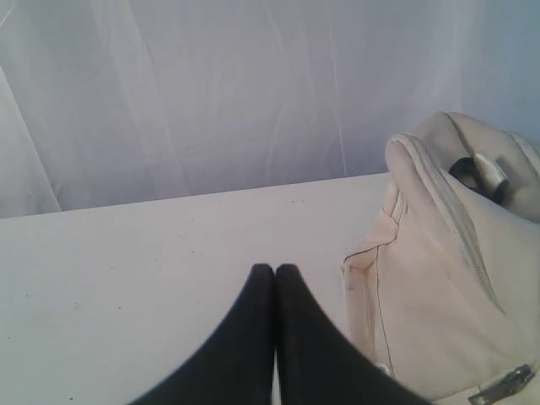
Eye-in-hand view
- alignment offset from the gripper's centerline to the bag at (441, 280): right: 13.9 cm; down: 12.2 cm
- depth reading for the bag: 34.1 cm
